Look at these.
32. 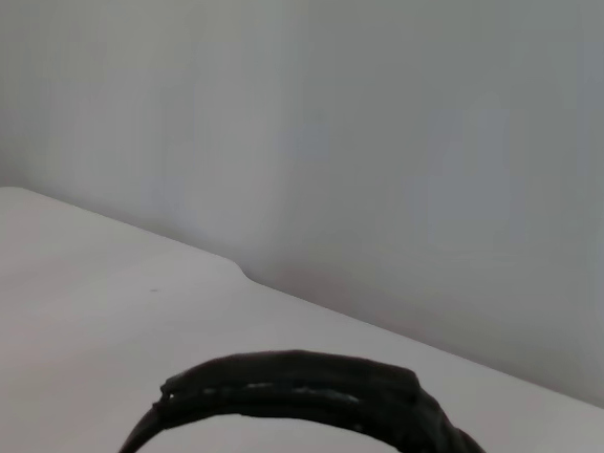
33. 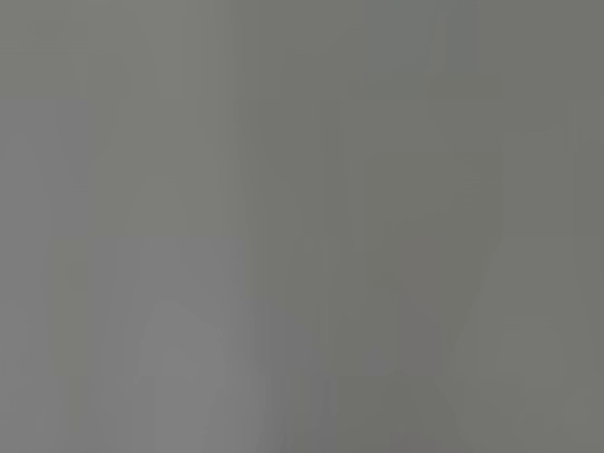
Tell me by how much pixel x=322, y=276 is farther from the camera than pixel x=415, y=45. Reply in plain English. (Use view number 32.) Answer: Measured from the camera, pixel x=322, y=276 sits behind pixel x=415, y=45 by 116mm.
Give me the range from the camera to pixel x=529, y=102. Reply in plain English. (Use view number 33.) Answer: The camera sees pixel x=529, y=102 at a depth of 581mm.
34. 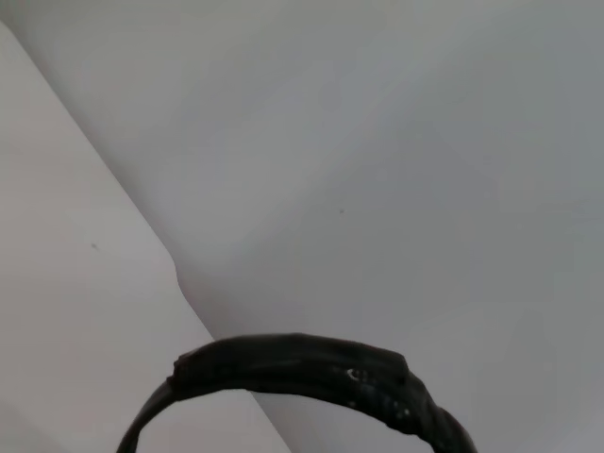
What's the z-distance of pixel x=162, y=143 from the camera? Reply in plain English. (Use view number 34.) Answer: The scene depth at pixel x=162, y=143 is 611mm.
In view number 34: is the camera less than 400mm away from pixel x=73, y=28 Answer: No.
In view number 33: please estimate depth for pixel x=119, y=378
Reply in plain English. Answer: The photo places pixel x=119, y=378 at a depth of 806mm.
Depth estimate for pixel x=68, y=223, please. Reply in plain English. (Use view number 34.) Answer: Looking through the camera, pixel x=68, y=223 is about 478mm away.
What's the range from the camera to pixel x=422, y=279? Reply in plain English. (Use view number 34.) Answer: The depth of pixel x=422, y=279 is 475mm.
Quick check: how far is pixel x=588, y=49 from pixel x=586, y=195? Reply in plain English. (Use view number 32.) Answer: In the real scene, pixel x=588, y=49 and pixel x=586, y=195 are separated by 97mm, point to point.
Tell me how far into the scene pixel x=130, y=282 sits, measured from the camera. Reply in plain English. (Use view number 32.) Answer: Judging by eye, pixel x=130, y=282 is 593mm from the camera.
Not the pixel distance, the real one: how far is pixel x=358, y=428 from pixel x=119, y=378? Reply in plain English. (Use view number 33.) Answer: The distance from pixel x=358, y=428 to pixel x=119, y=378 is 185mm.
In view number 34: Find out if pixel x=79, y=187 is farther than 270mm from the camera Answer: Yes.
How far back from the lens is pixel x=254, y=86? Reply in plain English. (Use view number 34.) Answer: Pixel x=254, y=86 is at a depth of 568mm.
